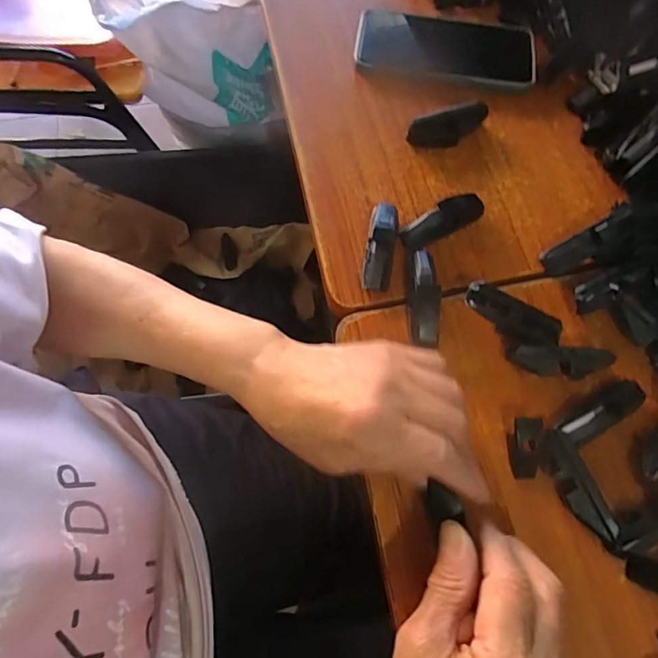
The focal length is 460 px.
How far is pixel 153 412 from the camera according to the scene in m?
0.425

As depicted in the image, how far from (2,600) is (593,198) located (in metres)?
0.460

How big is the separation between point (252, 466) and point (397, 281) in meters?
0.221

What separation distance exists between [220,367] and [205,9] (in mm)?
494

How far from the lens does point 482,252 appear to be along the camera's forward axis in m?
0.363

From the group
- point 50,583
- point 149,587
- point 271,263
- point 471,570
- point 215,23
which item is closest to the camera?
point 50,583

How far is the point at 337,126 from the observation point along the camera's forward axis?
0.415 m

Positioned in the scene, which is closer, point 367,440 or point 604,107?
point 367,440

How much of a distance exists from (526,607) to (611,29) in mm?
493

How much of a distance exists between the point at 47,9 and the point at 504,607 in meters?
1.089

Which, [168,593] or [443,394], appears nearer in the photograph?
[443,394]

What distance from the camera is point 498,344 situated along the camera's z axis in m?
0.334

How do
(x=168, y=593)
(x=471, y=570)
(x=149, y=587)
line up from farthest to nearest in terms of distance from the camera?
1. (x=168, y=593)
2. (x=149, y=587)
3. (x=471, y=570)

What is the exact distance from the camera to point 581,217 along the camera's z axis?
1.232 ft

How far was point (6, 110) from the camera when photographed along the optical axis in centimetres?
78.6

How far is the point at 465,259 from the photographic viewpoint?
14.17 inches

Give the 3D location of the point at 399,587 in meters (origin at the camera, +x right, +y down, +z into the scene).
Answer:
(0.043, 0.156, 0.282)

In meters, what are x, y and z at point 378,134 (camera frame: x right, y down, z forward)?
(0.044, -0.172, 0.404)

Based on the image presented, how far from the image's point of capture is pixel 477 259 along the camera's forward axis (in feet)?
1.182

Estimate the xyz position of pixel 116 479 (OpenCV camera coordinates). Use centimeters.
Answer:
(-12.3, 8.7, 27.7)

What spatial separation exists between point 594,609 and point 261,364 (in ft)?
0.837

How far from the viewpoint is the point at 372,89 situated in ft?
1.406
